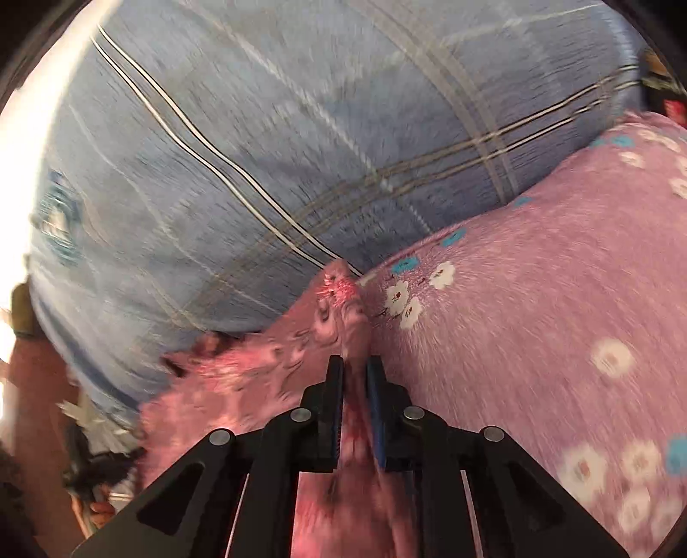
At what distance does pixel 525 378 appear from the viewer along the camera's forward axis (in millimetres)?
81

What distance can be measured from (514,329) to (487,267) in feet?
0.123

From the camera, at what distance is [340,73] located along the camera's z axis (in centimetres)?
10.8

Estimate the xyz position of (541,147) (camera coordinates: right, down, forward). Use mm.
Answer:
(126, -94, 118)

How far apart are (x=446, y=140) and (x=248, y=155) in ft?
0.390

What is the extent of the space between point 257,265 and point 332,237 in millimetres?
63

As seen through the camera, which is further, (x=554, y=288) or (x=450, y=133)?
(x=450, y=133)

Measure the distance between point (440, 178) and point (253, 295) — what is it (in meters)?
0.166

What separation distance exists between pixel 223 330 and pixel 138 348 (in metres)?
0.176

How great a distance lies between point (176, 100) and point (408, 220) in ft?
0.598

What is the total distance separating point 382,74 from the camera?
10.7cm

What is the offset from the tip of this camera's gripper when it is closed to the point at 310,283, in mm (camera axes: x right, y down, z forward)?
(-29, -44, 72)

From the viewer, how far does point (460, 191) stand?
0.146m

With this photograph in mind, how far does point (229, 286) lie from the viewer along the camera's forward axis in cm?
20.7

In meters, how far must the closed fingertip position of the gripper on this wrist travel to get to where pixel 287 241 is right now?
0.096

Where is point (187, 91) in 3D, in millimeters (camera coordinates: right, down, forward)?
(-105, -133, 113)

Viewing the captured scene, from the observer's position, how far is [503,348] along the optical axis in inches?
3.65

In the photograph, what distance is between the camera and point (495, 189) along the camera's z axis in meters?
0.142

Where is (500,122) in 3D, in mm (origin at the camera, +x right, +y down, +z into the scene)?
(91, -101, 114)

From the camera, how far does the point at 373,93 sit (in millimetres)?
115

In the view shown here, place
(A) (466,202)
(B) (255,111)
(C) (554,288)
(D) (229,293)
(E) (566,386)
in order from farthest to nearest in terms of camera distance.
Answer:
(D) (229,293) > (A) (466,202) > (B) (255,111) > (C) (554,288) > (E) (566,386)

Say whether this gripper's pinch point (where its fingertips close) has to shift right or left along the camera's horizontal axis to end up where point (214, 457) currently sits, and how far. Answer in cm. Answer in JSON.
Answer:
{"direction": "left", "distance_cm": 3.8}

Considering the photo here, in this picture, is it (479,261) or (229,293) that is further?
(229,293)

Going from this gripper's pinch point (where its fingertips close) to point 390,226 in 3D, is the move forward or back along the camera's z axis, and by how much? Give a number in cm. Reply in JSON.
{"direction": "forward", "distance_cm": 3.8}

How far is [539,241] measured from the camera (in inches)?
4.21

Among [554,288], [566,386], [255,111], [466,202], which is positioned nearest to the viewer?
[566,386]

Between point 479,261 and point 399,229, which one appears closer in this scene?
point 479,261
